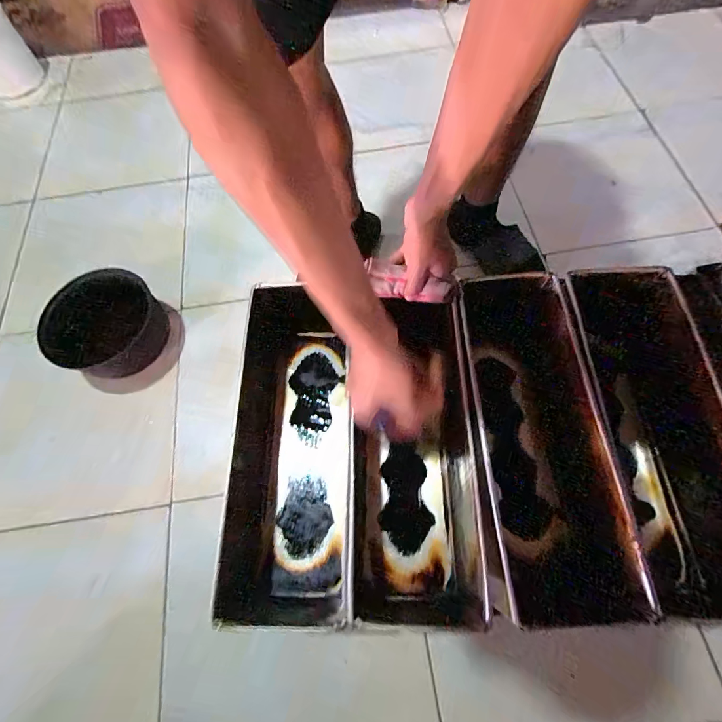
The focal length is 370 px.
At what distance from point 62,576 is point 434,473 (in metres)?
0.666

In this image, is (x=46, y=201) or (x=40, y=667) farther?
(x=46, y=201)

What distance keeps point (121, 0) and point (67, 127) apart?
17.40 inches

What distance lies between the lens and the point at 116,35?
45.07 inches

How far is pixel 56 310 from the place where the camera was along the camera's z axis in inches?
26.81

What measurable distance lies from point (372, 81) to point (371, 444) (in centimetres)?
125.4

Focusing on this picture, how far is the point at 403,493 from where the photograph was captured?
523 mm

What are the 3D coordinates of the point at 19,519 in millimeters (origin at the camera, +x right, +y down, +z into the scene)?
(-610, 284, 665)

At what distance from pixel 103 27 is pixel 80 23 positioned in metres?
0.060

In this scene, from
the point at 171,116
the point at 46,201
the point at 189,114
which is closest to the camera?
the point at 189,114

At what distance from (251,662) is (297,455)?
1.087ft

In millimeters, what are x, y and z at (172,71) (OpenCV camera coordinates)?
(-113, -174, 224)

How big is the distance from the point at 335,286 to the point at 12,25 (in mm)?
1512

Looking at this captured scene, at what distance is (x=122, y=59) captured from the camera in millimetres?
1112

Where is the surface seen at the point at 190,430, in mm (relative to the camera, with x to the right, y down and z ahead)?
(-321, 132, 704)

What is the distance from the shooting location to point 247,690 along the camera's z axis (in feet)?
1.816

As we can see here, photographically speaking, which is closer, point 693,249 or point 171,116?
point 693,249

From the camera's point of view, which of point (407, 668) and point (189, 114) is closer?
point (189, 114)

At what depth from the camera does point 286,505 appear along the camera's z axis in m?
0.525

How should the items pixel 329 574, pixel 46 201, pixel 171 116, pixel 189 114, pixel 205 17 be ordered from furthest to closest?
1. pixel 171 116
2. pixel 46 201
3. pixel 329 574
4. pixel 189 114
5. pixel 205 17

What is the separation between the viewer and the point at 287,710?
548 millimetres

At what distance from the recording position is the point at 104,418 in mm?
777

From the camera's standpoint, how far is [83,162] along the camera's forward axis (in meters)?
1.004
